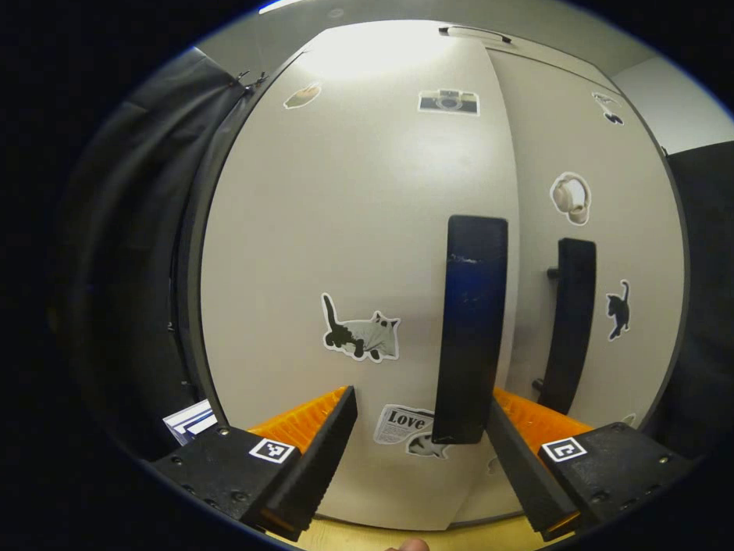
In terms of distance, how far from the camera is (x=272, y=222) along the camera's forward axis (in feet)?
0.57

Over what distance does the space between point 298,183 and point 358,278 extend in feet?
0.31

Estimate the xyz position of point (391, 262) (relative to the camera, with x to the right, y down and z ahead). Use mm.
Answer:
(15, -9, 152)

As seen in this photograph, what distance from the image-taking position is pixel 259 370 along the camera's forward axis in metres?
0.17

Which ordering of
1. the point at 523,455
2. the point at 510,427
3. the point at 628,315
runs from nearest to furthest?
the point at 523,455
the point at 510,427
the point at 628,315

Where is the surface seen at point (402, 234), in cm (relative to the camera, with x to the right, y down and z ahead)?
(2.2, -2.9, 15.2)

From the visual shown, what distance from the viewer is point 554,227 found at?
0.447 ft

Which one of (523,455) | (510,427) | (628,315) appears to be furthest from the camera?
(628,315)

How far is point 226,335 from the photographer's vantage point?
7.01 inches

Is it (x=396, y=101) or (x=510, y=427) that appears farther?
(x=396, y=101)

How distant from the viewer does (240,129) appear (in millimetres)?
197

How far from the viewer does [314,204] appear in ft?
0.55

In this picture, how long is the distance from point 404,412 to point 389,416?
0.01 metres

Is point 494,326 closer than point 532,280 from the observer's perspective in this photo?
Yes

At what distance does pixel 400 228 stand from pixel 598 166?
0.647 feet

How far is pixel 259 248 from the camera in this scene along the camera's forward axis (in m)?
0.17

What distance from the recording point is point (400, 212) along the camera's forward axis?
0.15 meters

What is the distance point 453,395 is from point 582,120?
30.7 centimetres

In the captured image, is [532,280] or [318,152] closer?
[532,280]

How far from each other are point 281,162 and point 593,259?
236 millimetres

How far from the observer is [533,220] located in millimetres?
140

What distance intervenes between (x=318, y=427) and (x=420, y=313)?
0.308 ft

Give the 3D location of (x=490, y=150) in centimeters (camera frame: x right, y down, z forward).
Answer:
(8.4, -10.5, 14.3)
